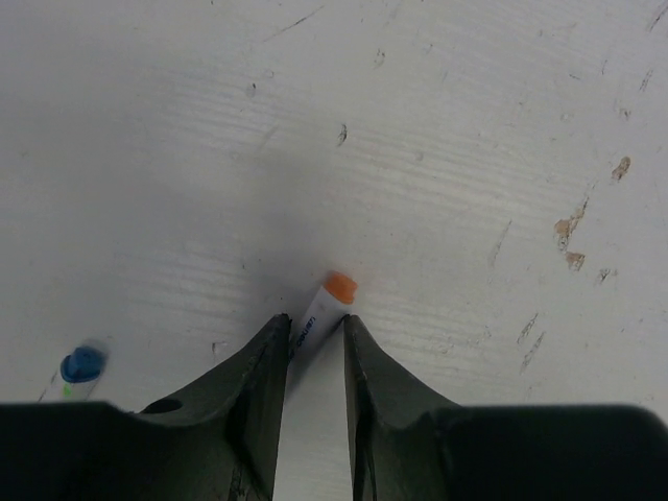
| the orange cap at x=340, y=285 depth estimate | 14.8 cm |
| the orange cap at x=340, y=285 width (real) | 1.2 cm |
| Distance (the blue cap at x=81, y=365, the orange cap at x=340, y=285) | 9.4 cm |
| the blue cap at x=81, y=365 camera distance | 14.0 cm |
